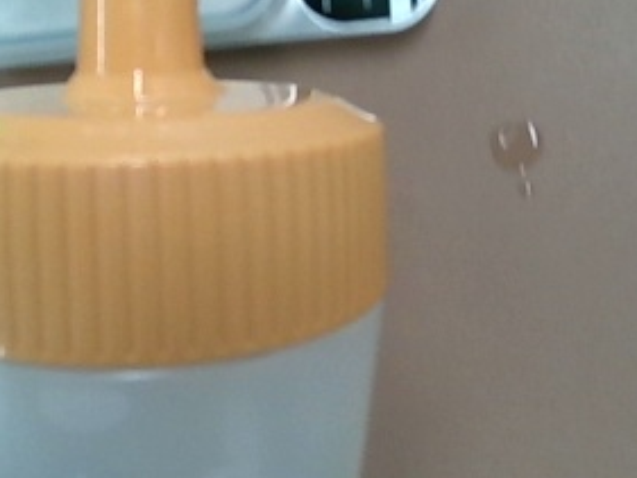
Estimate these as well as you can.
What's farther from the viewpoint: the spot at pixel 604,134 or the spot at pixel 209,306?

spot at pixel 604,134

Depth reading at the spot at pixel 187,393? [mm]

76

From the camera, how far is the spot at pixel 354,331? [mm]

188

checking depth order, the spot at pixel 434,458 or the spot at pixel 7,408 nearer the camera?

spot at pixel 7,408

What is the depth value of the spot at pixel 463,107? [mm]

321

